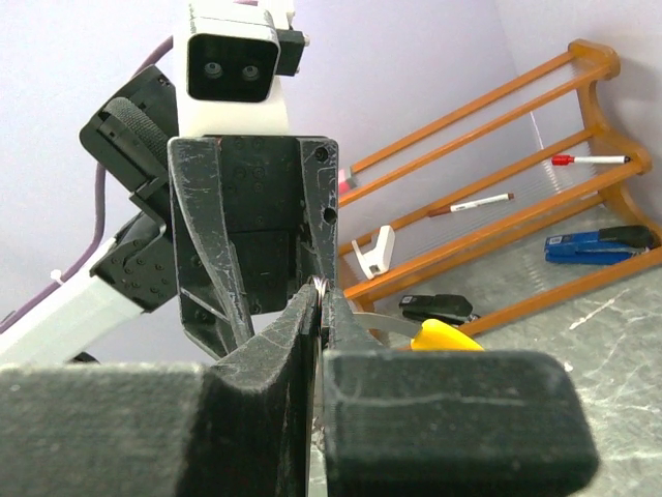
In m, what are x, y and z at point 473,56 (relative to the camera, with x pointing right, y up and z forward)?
(0.238, 0.334, 0.714)

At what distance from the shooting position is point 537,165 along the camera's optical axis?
67.7 centimetres

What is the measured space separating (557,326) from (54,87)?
2.753 feet

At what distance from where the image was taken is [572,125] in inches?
27.06

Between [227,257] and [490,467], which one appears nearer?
[490,467]

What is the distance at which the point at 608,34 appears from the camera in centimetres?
53.5

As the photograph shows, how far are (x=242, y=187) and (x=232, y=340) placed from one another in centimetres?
7.7

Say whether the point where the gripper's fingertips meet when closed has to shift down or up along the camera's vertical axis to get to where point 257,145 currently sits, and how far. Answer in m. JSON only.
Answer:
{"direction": "up", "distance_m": 0.068}

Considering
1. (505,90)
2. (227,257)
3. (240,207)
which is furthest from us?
(505,90)

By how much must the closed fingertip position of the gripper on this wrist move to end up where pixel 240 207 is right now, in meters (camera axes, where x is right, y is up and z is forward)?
(-0.048, 0.037, 0.064)

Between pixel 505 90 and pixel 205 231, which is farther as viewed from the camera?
pixel 505 90

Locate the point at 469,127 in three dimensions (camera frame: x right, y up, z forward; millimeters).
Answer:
(204, 184, 635)

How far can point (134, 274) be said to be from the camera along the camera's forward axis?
314mm

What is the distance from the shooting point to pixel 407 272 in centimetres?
63.8

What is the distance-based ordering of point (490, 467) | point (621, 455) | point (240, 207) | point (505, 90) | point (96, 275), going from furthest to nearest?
point (505, 90), point (621, 455), point (96, 275), point (240, 207), point (490, 467)

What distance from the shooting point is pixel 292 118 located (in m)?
0.68

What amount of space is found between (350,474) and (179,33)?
20.8 centimetres

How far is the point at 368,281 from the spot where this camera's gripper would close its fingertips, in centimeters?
51.7

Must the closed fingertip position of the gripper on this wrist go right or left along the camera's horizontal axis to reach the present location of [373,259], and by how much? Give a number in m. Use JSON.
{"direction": "right", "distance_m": 0.060}

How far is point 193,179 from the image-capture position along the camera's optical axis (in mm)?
190

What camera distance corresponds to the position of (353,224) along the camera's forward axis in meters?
0.76

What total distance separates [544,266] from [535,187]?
0.15 metres

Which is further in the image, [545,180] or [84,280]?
[545,180]

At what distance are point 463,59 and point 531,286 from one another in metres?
0.41

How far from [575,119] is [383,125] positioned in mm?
321

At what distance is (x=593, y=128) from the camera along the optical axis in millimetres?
639

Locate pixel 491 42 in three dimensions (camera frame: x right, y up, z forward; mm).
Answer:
(270, 357, 712)
